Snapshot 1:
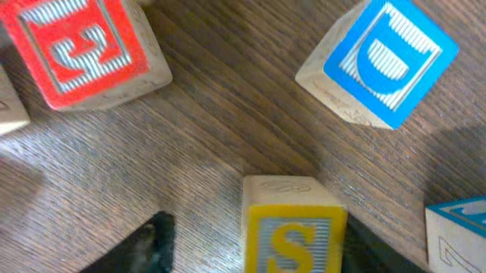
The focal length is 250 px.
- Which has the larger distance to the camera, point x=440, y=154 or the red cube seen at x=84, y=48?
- Point x=440, y=154.
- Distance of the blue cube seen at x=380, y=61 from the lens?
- About 7.0 cm.
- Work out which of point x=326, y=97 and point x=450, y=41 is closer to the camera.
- Point x=450, y=41.
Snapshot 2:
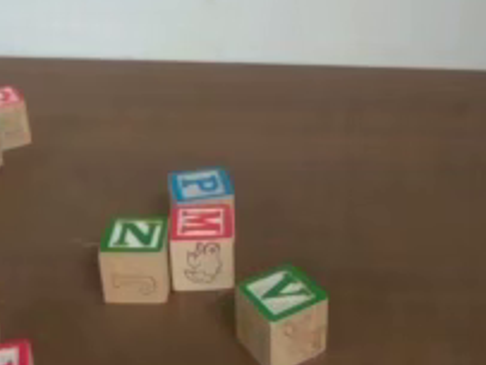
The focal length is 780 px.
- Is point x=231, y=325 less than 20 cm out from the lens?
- No.
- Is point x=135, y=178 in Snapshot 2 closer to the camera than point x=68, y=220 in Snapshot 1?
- No.
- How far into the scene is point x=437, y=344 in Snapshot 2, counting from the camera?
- About 34.9 cm.
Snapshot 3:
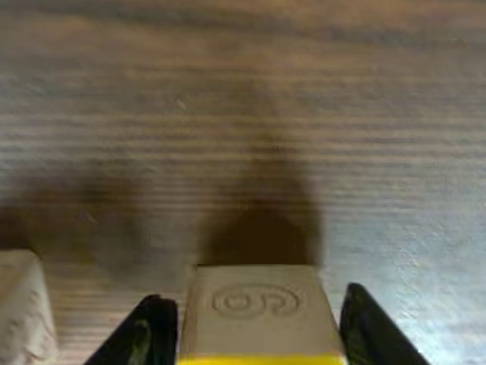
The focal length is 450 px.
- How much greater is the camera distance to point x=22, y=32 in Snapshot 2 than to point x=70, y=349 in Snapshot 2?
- About 27.8 cm.
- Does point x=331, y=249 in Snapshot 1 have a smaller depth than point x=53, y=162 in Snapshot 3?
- Yes.
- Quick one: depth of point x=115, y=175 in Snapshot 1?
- About 10.1 cm.
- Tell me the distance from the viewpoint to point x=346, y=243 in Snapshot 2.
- About 41.5 cm.
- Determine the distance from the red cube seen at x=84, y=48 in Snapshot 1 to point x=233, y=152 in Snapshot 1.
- About 6.1 cm.
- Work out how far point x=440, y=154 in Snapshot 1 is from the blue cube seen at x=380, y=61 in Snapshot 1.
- About 6.8 cm.
